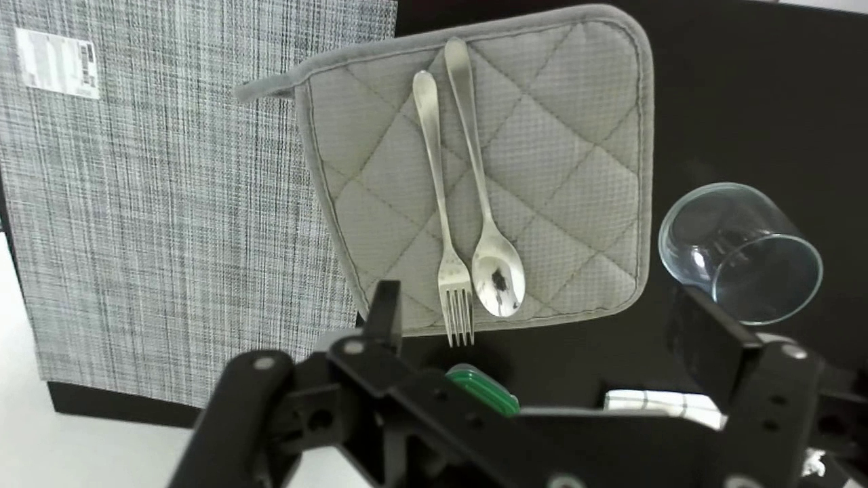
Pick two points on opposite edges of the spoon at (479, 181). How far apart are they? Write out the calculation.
Real size ≈ 16.9 cm
Edges: (451, 39), (506, 316)
Size in pixels = √((506 − 451)² + (316 − 39)²) = 282 px
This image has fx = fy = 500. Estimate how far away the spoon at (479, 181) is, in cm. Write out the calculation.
Depth = focal length × real size ÷ size in pixels = 500 × 16.9 ÷ 282 = 30.0 cm
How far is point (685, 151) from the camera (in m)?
0.407
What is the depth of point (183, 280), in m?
0.483
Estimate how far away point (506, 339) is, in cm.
49.6
